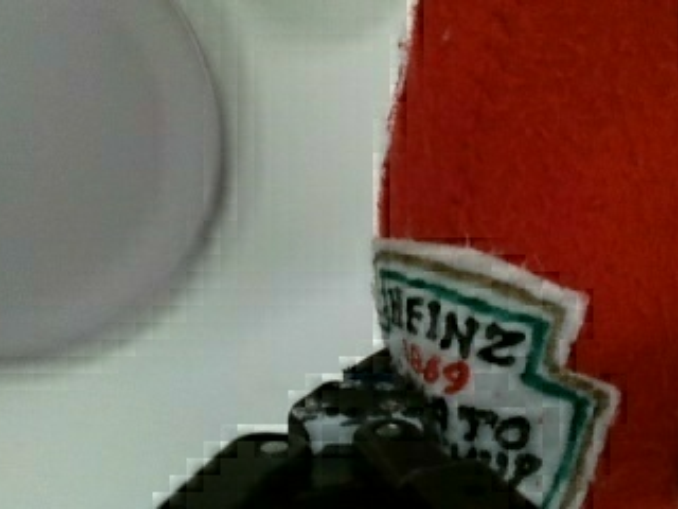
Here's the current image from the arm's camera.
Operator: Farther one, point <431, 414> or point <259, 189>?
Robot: Point <259, 189>
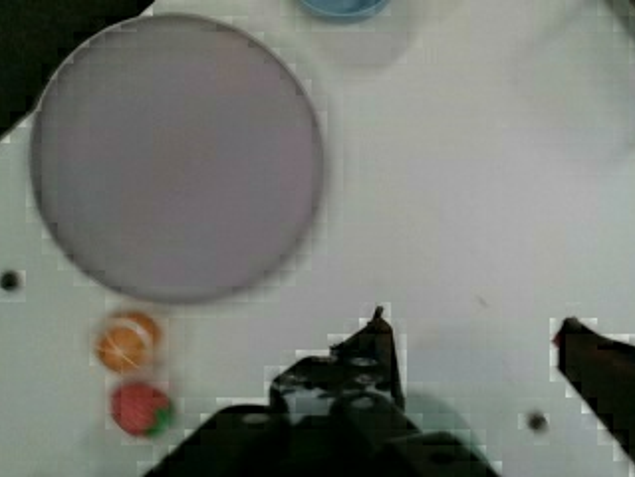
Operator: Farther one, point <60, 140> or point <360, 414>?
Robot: Point <60, 140>
